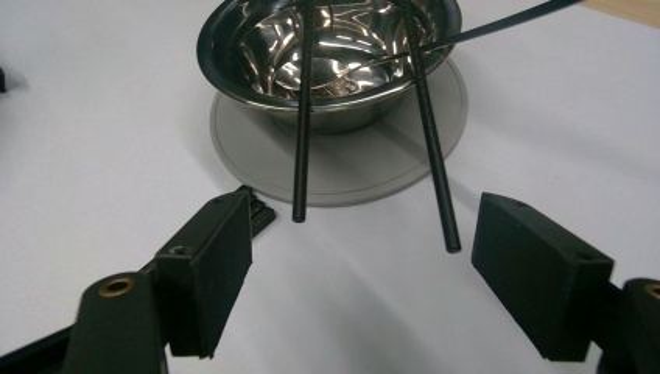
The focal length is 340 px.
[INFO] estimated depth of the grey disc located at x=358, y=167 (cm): 18
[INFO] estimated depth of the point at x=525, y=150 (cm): 18
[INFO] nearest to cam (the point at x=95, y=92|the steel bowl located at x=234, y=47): steel bowl located at x=234, y=47
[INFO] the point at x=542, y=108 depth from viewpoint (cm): 20
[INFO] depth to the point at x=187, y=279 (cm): 6
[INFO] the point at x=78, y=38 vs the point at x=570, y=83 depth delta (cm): 9
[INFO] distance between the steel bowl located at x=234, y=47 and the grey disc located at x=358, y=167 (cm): 10
